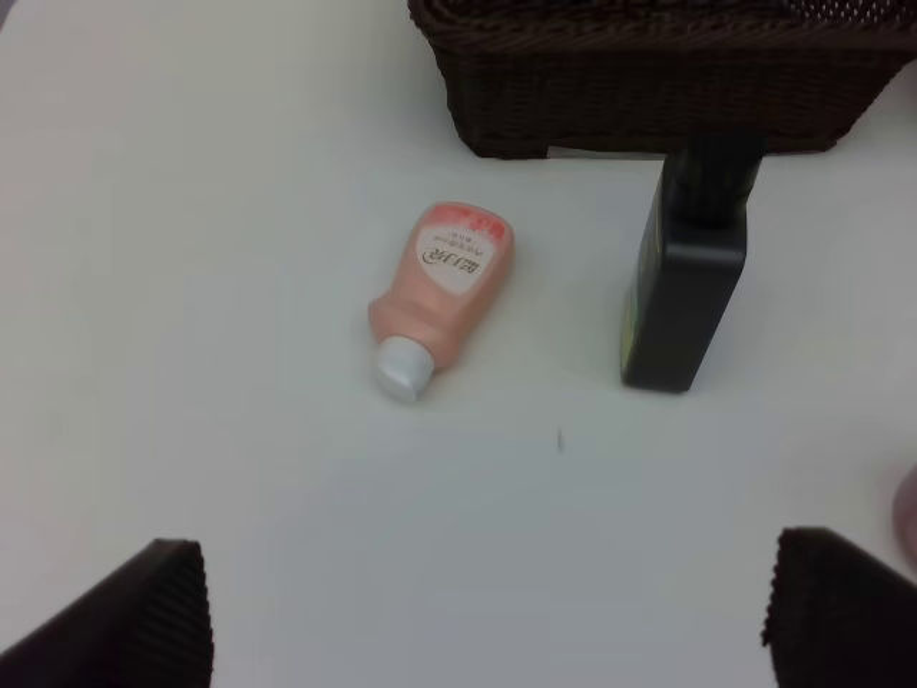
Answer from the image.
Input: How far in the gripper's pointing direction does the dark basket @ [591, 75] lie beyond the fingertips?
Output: 38.6 centimeters from the fingertips.
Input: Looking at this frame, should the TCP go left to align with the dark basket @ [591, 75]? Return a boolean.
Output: false
